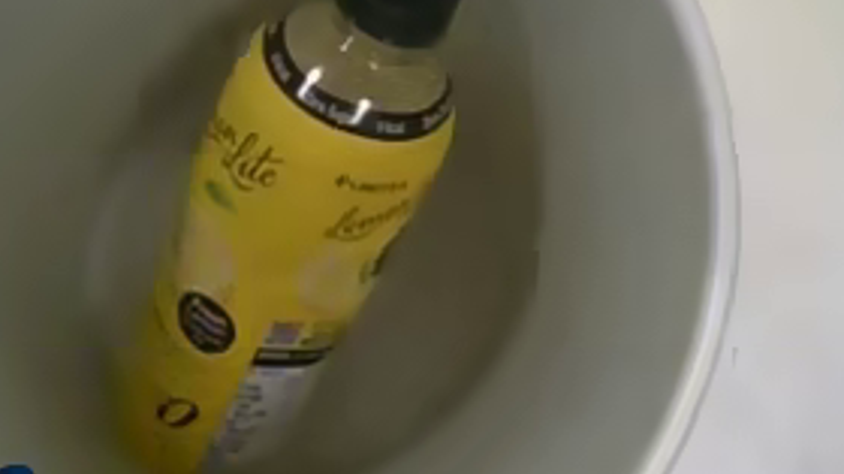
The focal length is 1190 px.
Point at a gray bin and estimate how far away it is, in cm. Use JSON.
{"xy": [676, 185], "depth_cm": 25.8}
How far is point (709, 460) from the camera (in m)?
0.455
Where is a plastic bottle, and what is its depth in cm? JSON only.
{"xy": [311, 200], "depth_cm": 31.8}
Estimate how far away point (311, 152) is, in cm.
30.8
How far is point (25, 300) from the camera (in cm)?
36.7
